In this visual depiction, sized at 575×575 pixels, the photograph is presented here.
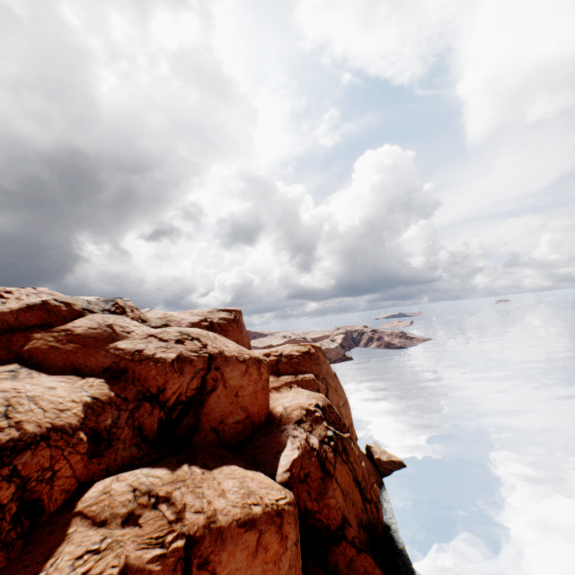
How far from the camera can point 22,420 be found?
16125 millimetres

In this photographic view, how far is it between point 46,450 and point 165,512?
7.68 metres

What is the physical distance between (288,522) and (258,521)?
8.22 ft

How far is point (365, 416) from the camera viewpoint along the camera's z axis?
217 feet

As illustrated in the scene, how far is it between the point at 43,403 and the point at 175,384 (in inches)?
380

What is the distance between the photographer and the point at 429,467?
145 ft

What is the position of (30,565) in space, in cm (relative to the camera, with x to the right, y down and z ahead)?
(-1214, 1312, 1356)

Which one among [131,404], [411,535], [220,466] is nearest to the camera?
[220,466]

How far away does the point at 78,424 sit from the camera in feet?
61.0

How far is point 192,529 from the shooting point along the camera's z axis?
55.1 ft

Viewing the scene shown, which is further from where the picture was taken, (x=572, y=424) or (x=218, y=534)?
(x=572, y=424)

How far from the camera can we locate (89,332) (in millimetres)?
27047

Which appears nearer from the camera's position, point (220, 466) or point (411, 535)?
point (220, 466)

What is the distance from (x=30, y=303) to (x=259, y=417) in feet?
83.9

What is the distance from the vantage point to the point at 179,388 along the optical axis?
26234 mm

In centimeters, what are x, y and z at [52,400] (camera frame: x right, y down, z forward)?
(-1528, 734, 1870)

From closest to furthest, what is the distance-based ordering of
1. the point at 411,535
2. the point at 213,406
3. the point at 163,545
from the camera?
the point at 163,545, the point at 213,406, the point at 411,535

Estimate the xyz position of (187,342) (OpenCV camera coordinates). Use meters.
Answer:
(-10.62, 5.86, 30.47)

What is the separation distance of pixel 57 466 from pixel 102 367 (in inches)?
377

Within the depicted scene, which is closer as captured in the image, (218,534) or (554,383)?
(218,534)

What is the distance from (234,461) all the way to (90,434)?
11.1 metres

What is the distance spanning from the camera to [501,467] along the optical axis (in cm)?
4178

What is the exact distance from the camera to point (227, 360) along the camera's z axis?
103ft
